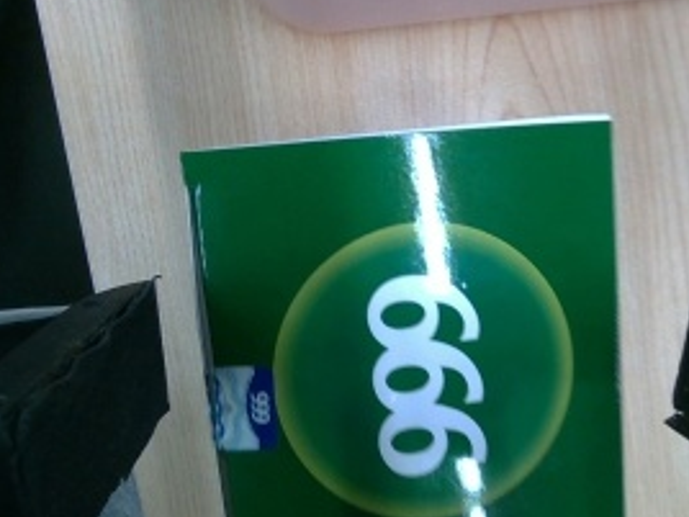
Query: pixel (669,232) further from lens than pixel (201,181)
Result: Yes
Query: How far back from the lens is pixel (500,384)?
Result: In camera coordinates, pixel (500,384) has a depth of 9.8 cm.
Query: Depth reading at pixel (505,237)?
Result: Seen from the camera, pixel (505,237) lies at a depth of 9.6 cm.
Query: I need to know which is nearer the camera, pixel (263,291) or pixel (224,63).
Result: Between pixel (263,291) and pixel (224,63), the lens is nearest to pixel (263,291).
Query: Less than 4 cm between the lens and pixel (260,369)?
Result: No
Query: what's the real distance pixel (505,237) to pixel (224,63)
Result: The direct distance between pixel (505,237) and pixel (224,63) works out to 10.8 cm.
Query: Could you work out the distance between pixel (263,291) and pixel (500,384)?
Result: Pixel (500,384) lies at a distance from pixel (263,291) of about 4.5 cm.
